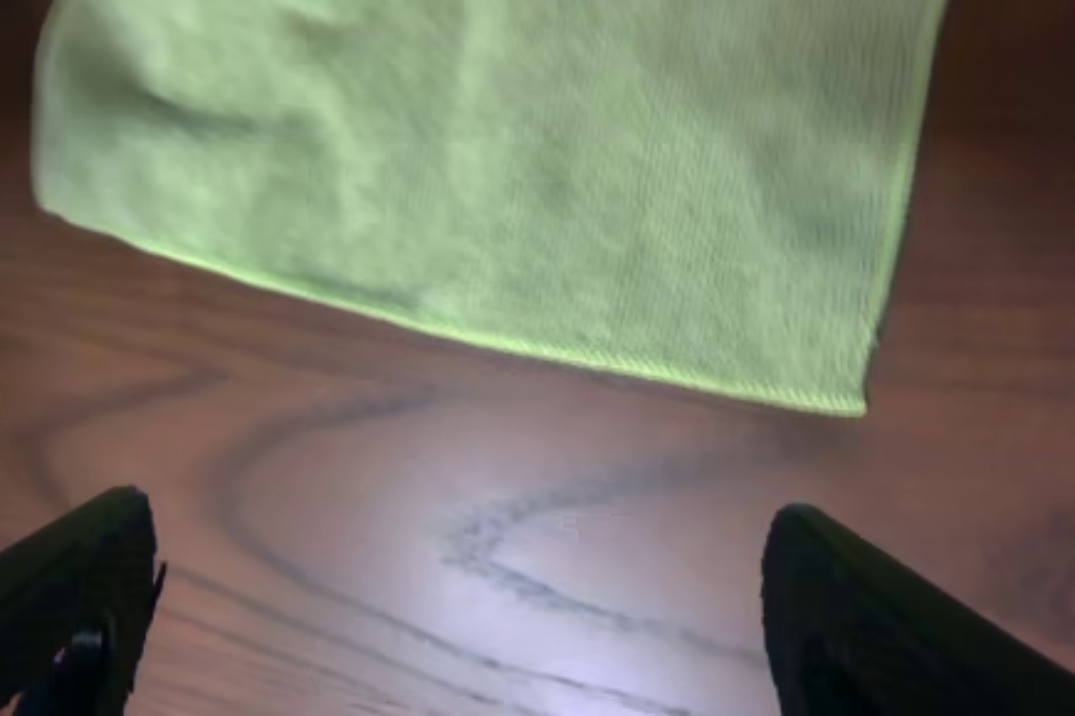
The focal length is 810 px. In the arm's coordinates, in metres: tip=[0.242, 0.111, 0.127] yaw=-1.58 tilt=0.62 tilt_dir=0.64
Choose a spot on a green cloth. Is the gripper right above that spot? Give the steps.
Green cloth: pixel (483, 77)
Where the gripper would land: (653, 424)
Error right in the image ≈ -0.049 m
Error up in the image ≈ 0.099 m
Image right, in the arm's axes = (cos(yaw), sin(yaw)) = (cos(-1.58), sin(-1.58)) = (-0.009, -1.000)
Image up, in the arm's axes = (-sin(yaw), cos(yaw)) = (1.000, -0.009)
Move = error right × image right + error up × image up = -0.049 × (-0.009, -1.000) + 0.099 × (1.000, -0.009) = (0.099, 0.048) m
Goal = tip + move = (0.242, 0.111) + (0.099, 0.048) = (0.341, 0.159) m
Distance to move = √(0.099² + 0.048²) = 0.110 m
Lined up (within 0.02 m)? 0.110 ≥ 0.02, so no
